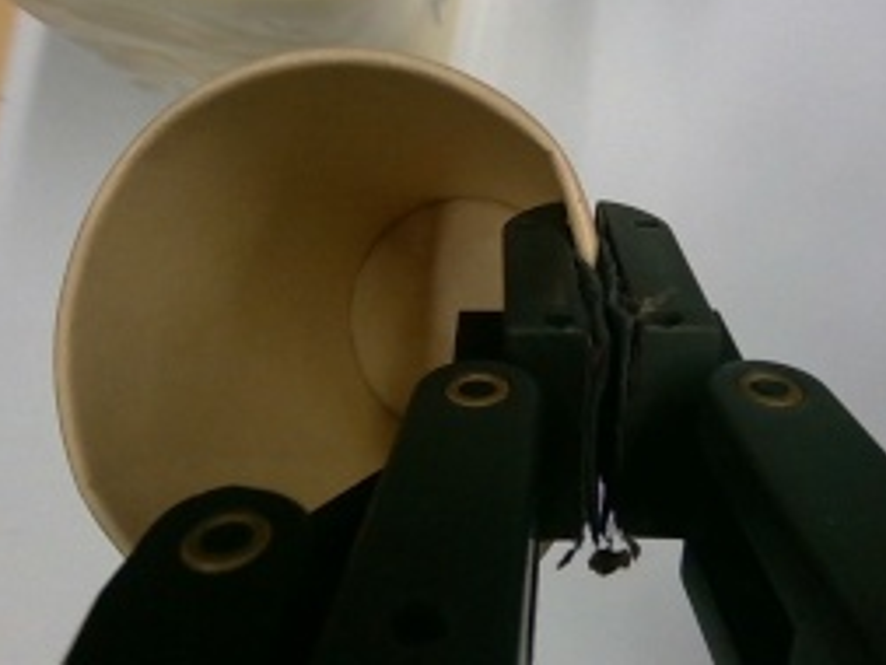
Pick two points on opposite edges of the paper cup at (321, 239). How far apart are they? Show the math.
True size ≈ 7.2 cm
Edge pixels: (78, 483), (479, 82)
Size in the image = √((479 - 78)² + (483 - 82)²) = 567 px
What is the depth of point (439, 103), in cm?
10.9
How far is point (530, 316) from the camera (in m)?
0.080
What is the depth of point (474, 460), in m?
0.062
